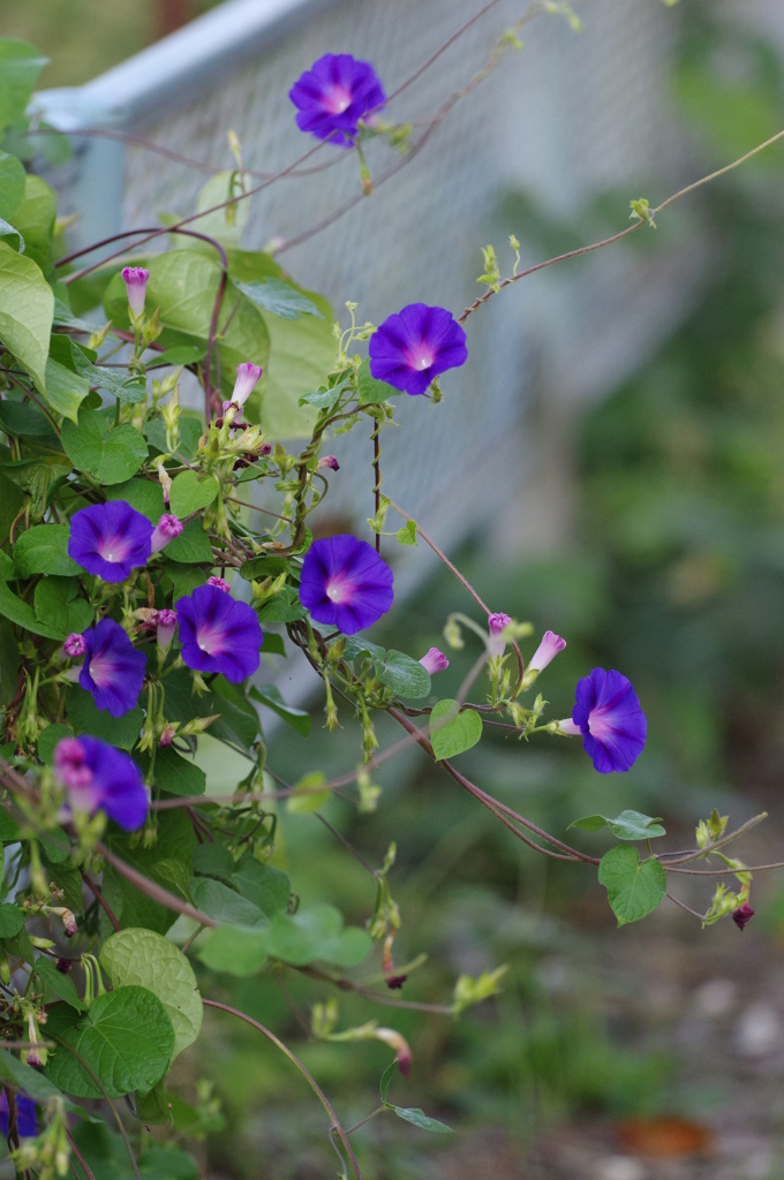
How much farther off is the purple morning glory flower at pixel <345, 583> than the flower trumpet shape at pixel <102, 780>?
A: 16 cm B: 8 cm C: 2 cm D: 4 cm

A

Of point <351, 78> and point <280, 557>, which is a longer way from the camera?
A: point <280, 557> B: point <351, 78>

B

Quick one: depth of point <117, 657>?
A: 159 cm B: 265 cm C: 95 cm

C

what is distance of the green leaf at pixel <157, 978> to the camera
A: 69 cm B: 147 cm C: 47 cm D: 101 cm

D

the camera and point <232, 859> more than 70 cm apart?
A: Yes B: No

A

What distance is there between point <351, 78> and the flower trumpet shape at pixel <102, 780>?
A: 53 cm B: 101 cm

A

